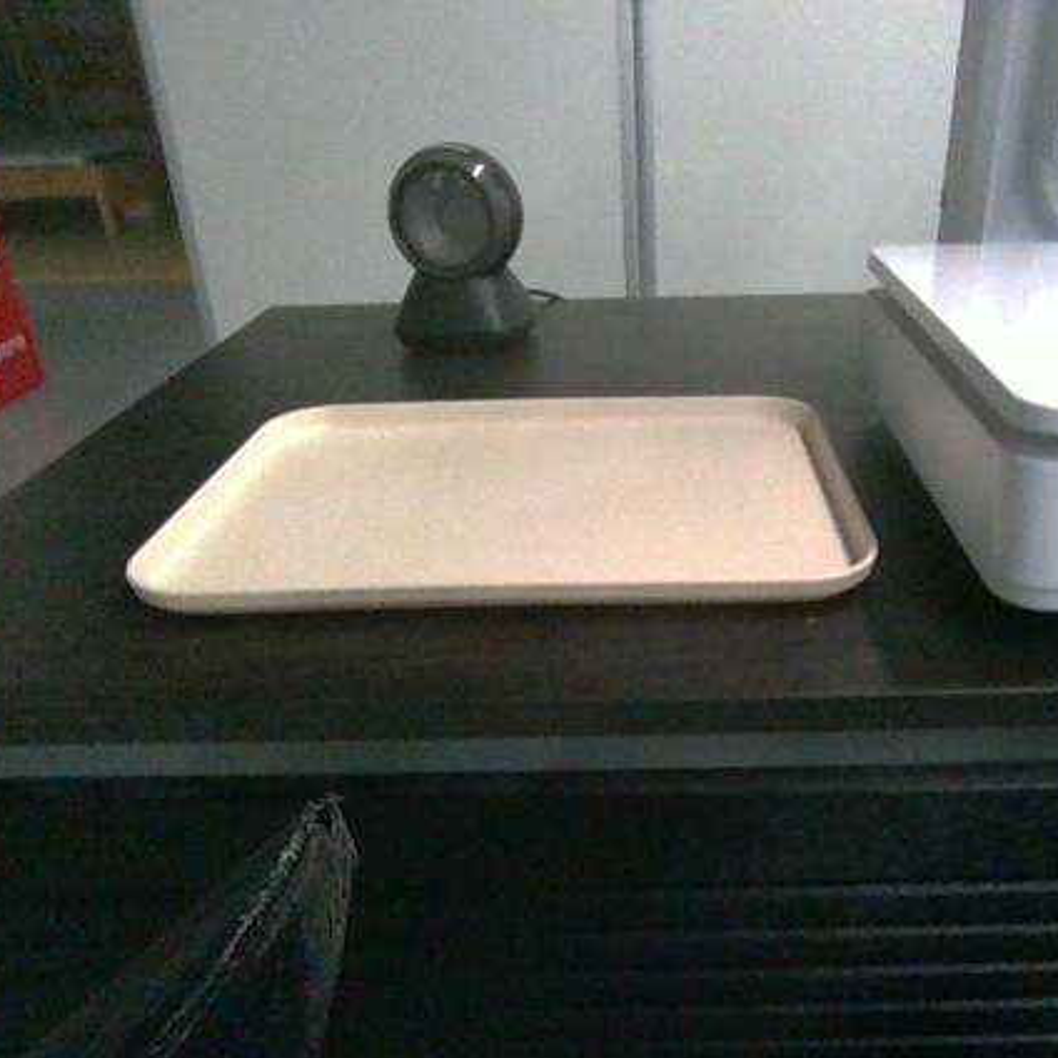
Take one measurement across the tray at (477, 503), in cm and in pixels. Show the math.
True size ~ 30.5 cm
Edges: (179, 510), (858, 496)
Apparent size = sqrt((858 - 179)**2 + (510 - 496)**2) = 679 px
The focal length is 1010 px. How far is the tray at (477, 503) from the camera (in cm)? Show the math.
Depth = focal length * true size / apparent size = 1010 * 30.5 / 679 = 45.4 cm
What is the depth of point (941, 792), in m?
0.35
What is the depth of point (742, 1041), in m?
0.40
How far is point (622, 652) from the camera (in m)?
0.36
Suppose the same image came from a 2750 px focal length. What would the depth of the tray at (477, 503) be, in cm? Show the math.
Depth = focal length * true size / apparent size = 2750 * 30.5 / 679 = 123.5 cm
